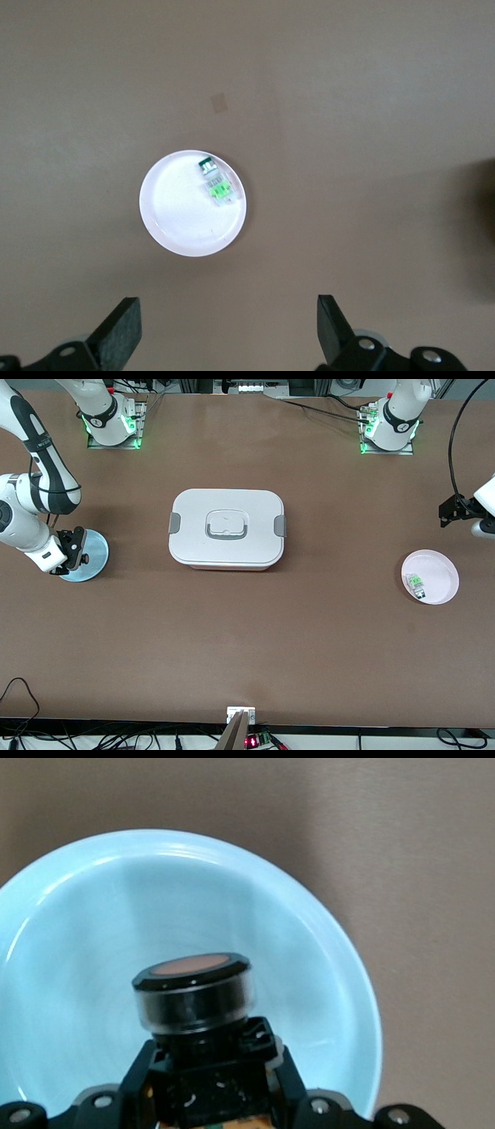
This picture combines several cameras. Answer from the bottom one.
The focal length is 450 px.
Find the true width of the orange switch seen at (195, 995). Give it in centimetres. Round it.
3 centimetres
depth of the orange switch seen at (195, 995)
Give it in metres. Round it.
Around 0.12 metres.
